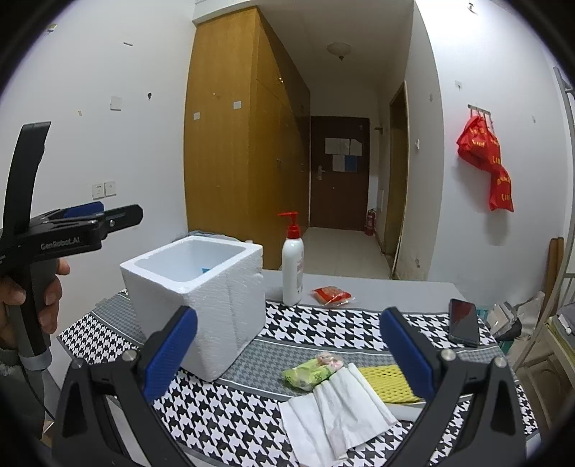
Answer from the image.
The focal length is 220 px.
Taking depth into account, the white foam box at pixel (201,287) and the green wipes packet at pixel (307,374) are 17.8 cm apart.
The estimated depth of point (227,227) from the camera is 162.5 cm.
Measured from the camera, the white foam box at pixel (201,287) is 23.2 cm away.
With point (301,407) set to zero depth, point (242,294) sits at 8.3 cm.
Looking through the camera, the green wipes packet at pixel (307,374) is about 25.9 cm away.
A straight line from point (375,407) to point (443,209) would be 129.1 cm long.
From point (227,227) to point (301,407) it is 151.2 cm.
